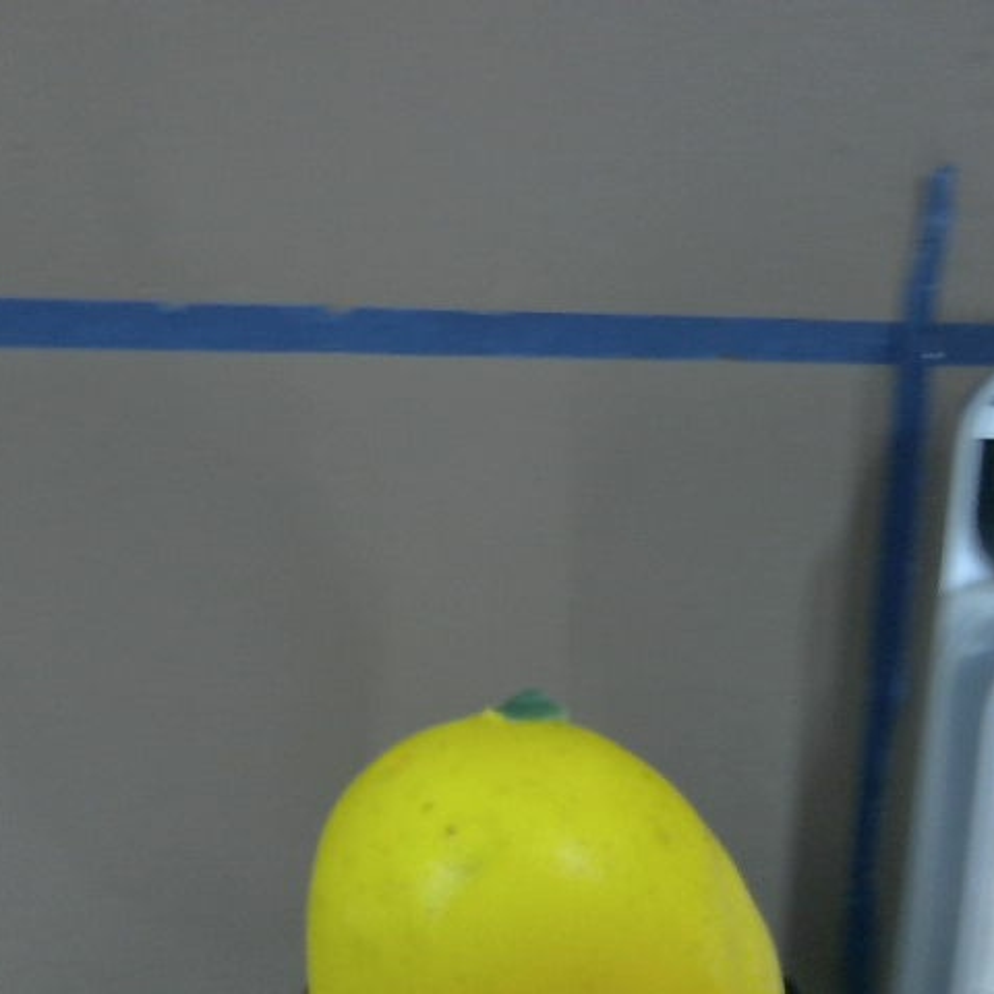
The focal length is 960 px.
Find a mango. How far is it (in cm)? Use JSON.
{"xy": [535, 868], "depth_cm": 11.7}
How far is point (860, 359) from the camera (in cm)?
23.8
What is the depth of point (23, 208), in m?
0.207
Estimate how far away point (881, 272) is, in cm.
23.5
